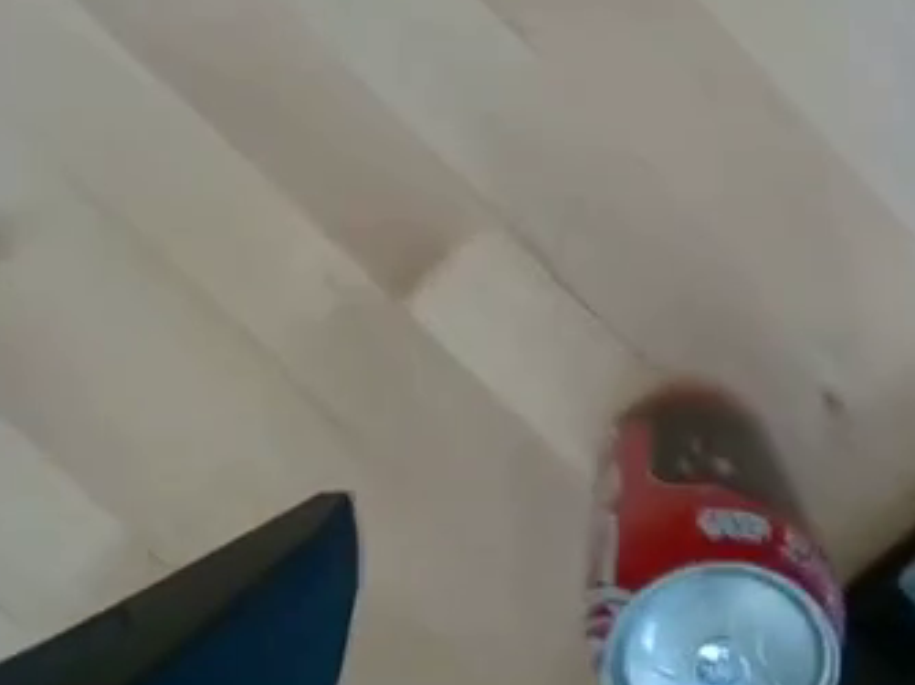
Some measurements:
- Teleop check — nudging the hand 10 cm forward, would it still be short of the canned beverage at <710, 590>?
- No.
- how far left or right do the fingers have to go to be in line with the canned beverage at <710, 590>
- I'd say 1.8 cm to the right.
